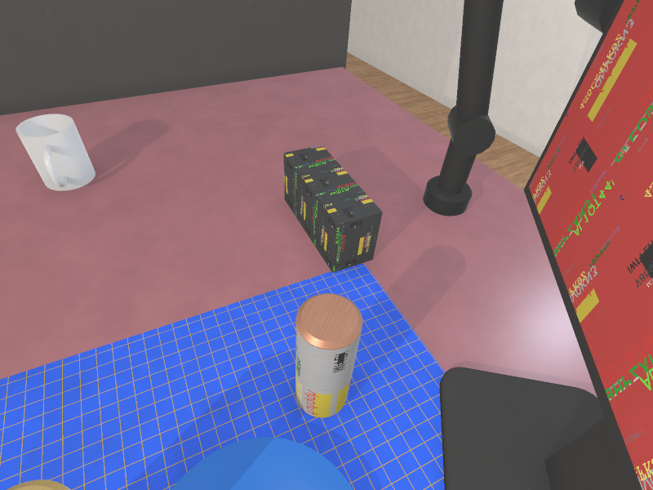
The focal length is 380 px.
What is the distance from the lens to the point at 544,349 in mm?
448

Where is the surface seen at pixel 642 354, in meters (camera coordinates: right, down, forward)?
(0.201, 0.070, 0.244)

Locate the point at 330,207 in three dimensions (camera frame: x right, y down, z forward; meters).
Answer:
(0.005, -0.046, 0.475)

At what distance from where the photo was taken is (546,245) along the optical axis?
1.280 feet

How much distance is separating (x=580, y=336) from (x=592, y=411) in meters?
0.136

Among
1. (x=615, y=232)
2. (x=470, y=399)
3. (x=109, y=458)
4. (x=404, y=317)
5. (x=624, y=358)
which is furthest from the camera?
(x=404, y=317)

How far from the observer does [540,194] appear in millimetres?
419

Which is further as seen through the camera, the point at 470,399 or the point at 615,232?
the point at 470,399

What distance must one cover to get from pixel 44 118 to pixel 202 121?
27.8 cm

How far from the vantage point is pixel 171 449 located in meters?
0.349

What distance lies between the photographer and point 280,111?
85.1 centimetres

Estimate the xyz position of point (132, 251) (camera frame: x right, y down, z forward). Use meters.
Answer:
(-0.264, 0.008, 0.523)

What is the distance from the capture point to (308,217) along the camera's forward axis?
542 mm

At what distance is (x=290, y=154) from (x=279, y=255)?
0.148 metres

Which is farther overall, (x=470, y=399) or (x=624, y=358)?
(x=470, y=399)

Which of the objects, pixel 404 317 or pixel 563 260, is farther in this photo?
pixel 404 317

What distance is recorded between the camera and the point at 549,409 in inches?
15.20

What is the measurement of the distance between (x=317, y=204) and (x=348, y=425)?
0.259m

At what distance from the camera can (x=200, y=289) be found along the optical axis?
0.482 m

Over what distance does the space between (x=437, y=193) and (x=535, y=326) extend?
0.777 ft

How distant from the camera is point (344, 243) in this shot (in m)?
0.484

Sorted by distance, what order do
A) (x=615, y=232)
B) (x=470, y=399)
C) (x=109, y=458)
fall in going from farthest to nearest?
(x=470, y=399) > (x=109, y=458) > (x=615, y=232)

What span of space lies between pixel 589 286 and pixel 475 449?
0.586ft
